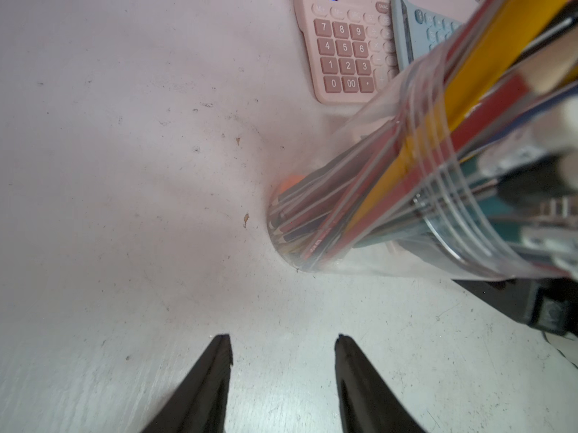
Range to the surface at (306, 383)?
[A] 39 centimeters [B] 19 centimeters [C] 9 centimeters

[B]

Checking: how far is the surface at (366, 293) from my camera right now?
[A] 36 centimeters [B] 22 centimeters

[B]

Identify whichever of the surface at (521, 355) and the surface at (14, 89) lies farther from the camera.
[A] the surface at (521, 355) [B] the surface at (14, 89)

[A]

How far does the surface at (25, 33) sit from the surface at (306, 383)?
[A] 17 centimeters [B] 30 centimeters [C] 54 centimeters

[B]

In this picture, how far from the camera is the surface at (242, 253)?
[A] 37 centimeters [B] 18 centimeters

[B]

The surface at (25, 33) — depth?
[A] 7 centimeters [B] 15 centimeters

[B]

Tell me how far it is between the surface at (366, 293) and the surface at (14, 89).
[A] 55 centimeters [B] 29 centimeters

[B]

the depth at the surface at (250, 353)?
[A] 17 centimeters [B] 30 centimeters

[A]

